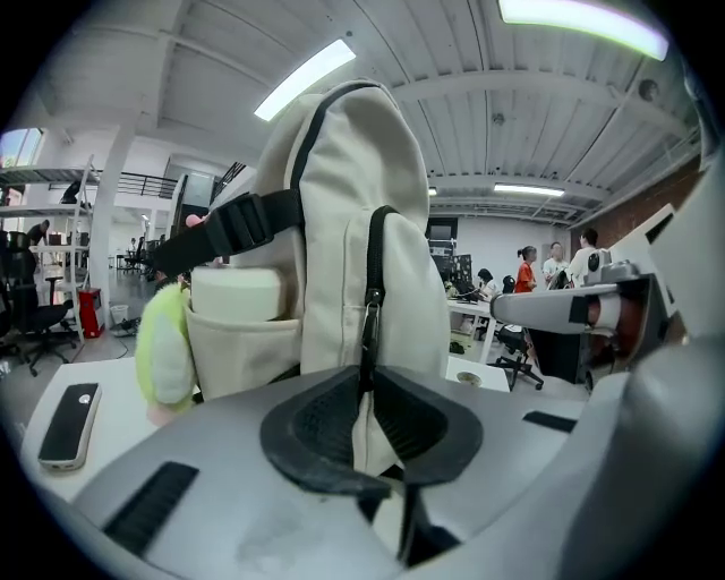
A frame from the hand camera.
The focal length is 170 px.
Operator: How far is the point at [377, 192] from where the picture was taken?
Robot: 16.6 centimeters
Operator: Between the point at [377, 192] and the point at [410, 186], how far is it?
Robot: 8.0 centimeters
Operator: how far away is the point at [499, 265] from the camera in this shot
Robot: 371.8 centimeters
